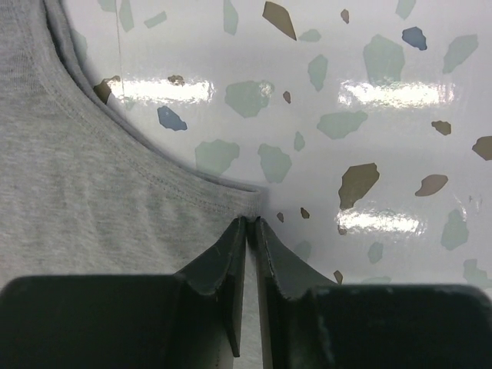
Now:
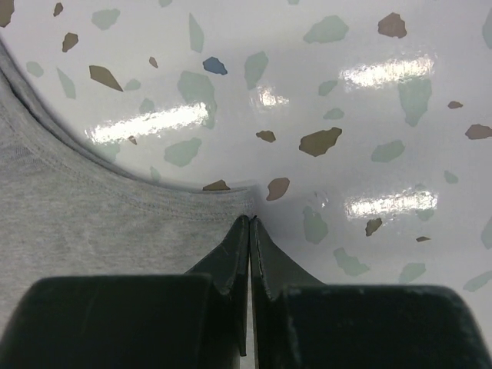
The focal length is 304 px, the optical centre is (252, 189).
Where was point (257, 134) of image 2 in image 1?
[432, 123]
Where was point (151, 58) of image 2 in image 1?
[345, 11]
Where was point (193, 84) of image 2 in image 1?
[382, 52]
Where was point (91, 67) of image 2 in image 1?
[267, 3]
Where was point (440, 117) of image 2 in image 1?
out of view
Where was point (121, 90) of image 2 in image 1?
[295, 38]
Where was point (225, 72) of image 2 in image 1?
[424, 48]
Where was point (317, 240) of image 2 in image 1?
[452, 246]
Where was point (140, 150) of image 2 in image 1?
[291, 110]
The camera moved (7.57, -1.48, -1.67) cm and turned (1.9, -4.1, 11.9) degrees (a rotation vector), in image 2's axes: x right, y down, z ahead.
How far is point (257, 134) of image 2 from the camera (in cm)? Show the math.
In image 1: (432, 123)
Lens distortion: small
With the camera's turn undone = (432, 123) rotated by (-1.9, 4.1, -11.9) degrees = (443, 92)
Parallax in x = 443 − 257 = 186 px
Pixels from centre = 443 − 252 = 191 px
Depth = (focal length × move right − pixels from centre × move ahead) / parallax = (304 × 7.57 − 191 × (-1.67)) / 186 = (2301.28 − (-318.97)) / 186 = 2620.25 / 186 = 14.1 cm
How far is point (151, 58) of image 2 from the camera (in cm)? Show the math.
In image 1: (345, 11)
Lens distortion: small
With the camera's turn undone = (345, 11) rotated by (-1.9, 4.1, -11.9) degrees = (329, 3)
Parallax in x = 329 − 151 = 178 px
Pixels from centre = 329 − 252 = 77 px
Depth = (focal length × move right − pixels from centre × move ahead) / parallax = (304 × 7.57 − 77 × (-1.67)) / 178 = (2301.28 − (-128.59)) / 178 = 2429.87 / 178 = 13.7 cm
